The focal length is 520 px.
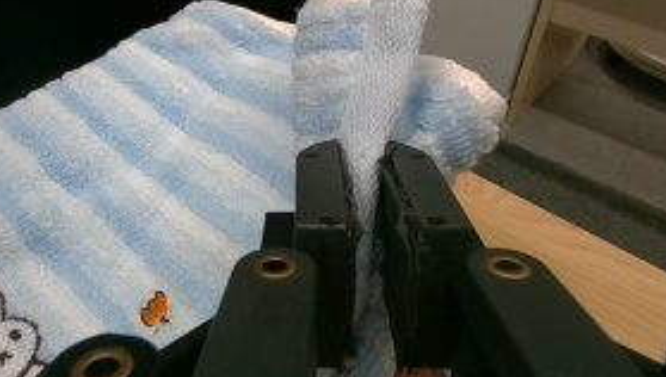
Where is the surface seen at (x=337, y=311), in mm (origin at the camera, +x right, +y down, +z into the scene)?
(1, 18, 80)

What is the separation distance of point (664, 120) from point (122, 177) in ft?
5.595

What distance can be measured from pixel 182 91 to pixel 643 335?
0.319 meters

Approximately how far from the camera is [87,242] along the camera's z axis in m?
0.139

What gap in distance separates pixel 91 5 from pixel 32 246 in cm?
127.1

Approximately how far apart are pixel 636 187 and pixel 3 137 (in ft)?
4.735

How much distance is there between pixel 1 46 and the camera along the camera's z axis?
113.3cm

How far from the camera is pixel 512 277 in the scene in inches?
2.69

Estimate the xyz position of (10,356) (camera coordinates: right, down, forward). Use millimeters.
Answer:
(-71, 37, 114)

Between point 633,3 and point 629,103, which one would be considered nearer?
point 633,3

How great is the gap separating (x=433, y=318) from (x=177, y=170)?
0.344 ft

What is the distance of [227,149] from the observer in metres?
0.163

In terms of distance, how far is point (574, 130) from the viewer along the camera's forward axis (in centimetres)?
146.8

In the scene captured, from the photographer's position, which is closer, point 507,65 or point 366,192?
point 366,192

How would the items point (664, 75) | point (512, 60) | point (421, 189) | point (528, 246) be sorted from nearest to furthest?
point (421, 189)
point (528, 246)
point (512, 60)
point (664, 75)

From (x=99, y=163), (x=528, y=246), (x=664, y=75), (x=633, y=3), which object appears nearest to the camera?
(x=99, y=163)

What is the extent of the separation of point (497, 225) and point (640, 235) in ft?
3.284

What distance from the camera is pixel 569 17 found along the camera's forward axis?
1.217 m

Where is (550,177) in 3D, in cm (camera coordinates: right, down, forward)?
(54.9, -2.9, 133.2)

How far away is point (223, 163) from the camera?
6.32 inches

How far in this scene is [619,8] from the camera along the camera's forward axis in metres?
1.144

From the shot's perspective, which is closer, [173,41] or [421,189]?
[421,189]

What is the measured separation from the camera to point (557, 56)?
150.6cm
